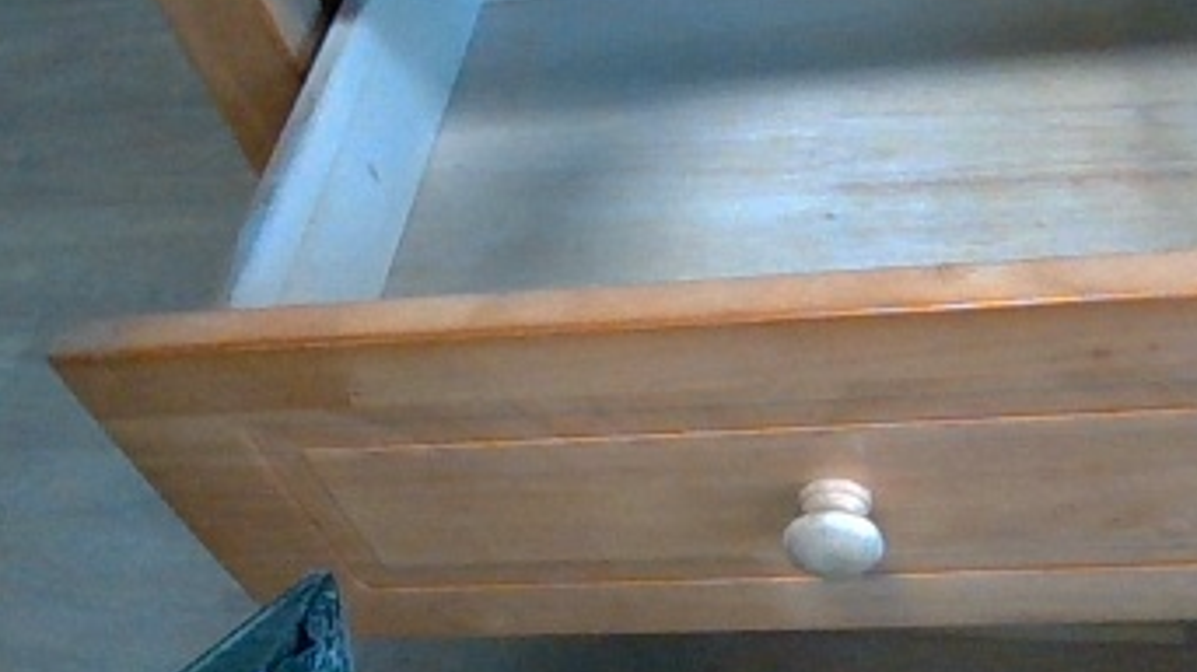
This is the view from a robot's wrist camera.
Q1. Imagine arms parked at each side of the frame. Which arm, left or right, would need to stretch less to reach the knob?
[a] left
[b] right
A1. b

Q2. Going by the picture, should the knob be shifted left or right to make it less off-centre?
[a] right
[b] left
A2. b

